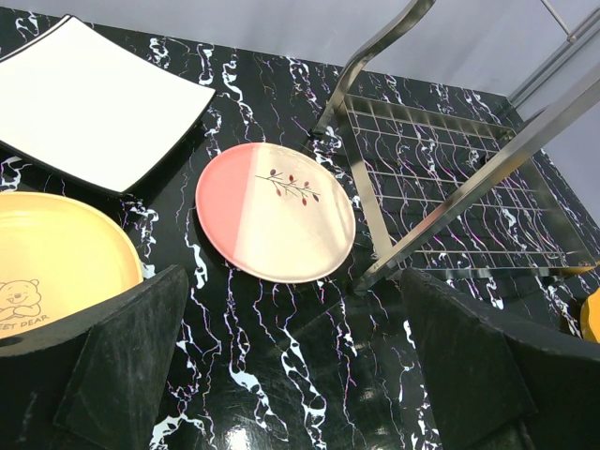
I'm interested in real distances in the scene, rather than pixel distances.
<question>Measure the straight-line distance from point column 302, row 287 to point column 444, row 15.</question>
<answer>59.9 cm.</answer>
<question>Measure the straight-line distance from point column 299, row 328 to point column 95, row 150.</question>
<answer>29.6 cm.</answer>
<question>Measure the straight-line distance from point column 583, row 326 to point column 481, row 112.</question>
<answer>49.8 cm.</answer>
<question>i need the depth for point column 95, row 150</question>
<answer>39.4 cm.</answer>
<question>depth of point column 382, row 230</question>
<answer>42.3 cm.</answer>
